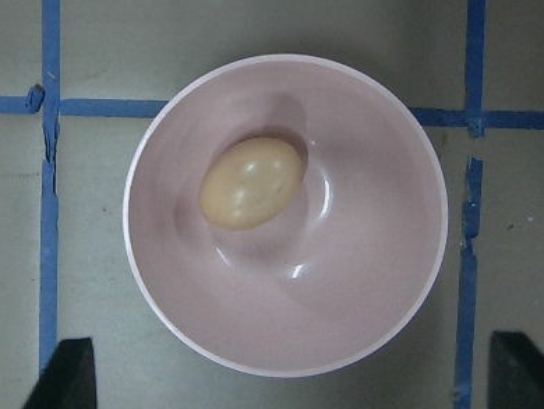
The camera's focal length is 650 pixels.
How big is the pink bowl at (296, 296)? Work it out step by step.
Real span ≈ 14.9 cm
Edges: (123, 215), (447, 215)
Span in the image = 447 − 123 = 324 px
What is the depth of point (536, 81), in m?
0.36
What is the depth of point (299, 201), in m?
0.36
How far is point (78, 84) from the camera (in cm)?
36.6
